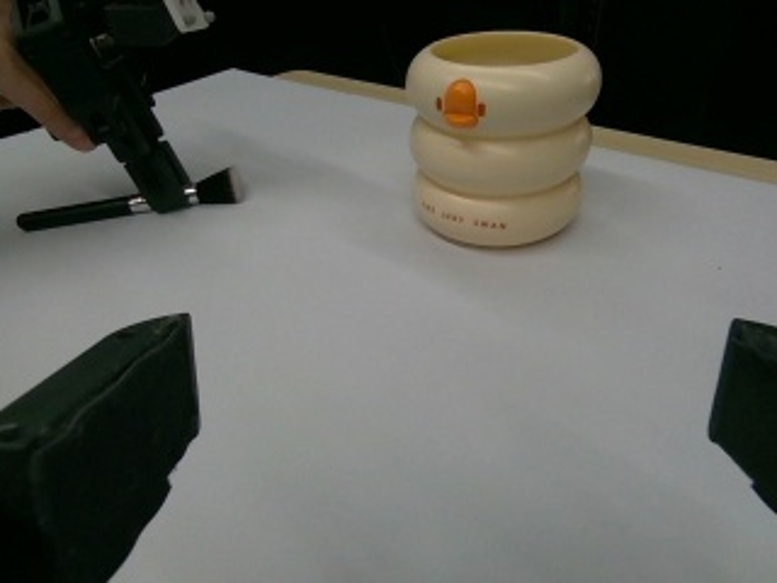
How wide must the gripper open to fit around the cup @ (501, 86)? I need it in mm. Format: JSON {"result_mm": 98}
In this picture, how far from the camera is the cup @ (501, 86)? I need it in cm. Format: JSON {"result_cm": 24.6}
